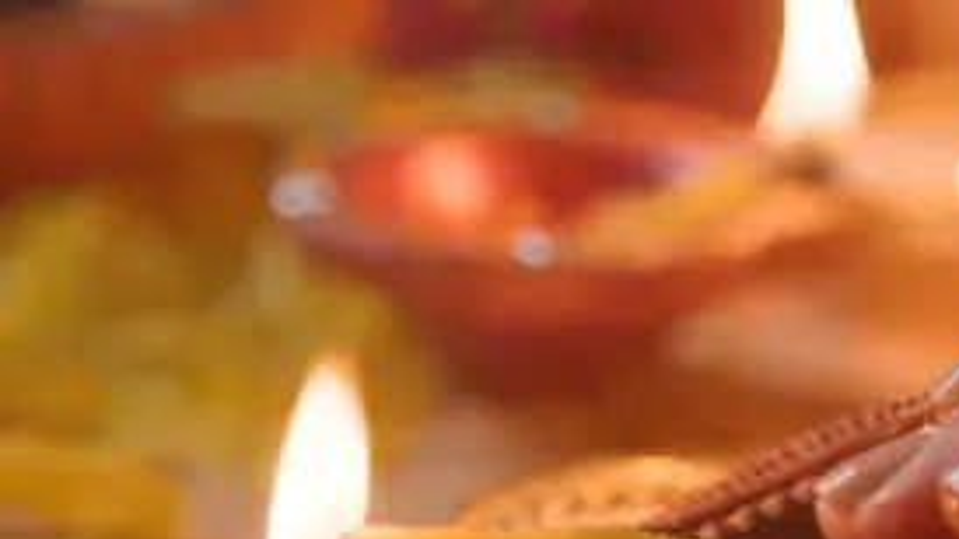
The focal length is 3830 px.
Input: Report the depth value at the blurred clay bowl at pixel column 526, row 232. Round it.
Output: Around 21 inches
Input: does the camera sit more than 72 inches from the spot at pixel column 680, row 1
Reply YES or NO.
Output: NO
Input: Given the spot at pixel column 498, row 376 and the spot at pixel column 806, row 89, return the one closer to the camera.
Output: The spot at pixel column 498, row 376
Input: I want to know how far the spot at pixel column 666, row 379 is from the camera. Round it.
Output: Around 22 inches
Input: Using depth, how far is the spot at pixel column 680, row 1 from the spot at pixel column 498, row 376? Round it.
Output: Around 9 inches
